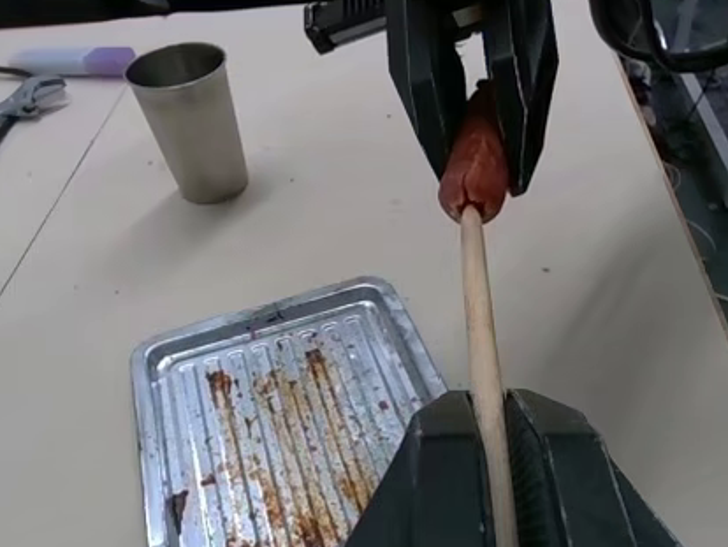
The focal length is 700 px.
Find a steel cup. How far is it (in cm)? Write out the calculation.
Pixel: (190, 120)
Endpoints: (155, 137), (235, 110)
Size in pixels = √((235 - 155)² + (137 - 110)²) = 84 px
Actual size ≈ 5.0 cm
Depth = focal length × actual size / size in pixels = 700 × 5.0 / 84 = 41.7 cm
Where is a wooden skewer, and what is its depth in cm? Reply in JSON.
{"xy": [480, 350], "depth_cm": 10.2}
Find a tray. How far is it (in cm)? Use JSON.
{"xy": [257, 507], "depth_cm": 28.8}
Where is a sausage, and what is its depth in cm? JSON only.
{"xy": [473, 167], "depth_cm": 15.2}
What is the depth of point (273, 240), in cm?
42.5
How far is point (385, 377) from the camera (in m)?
0.335
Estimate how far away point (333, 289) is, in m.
0.374
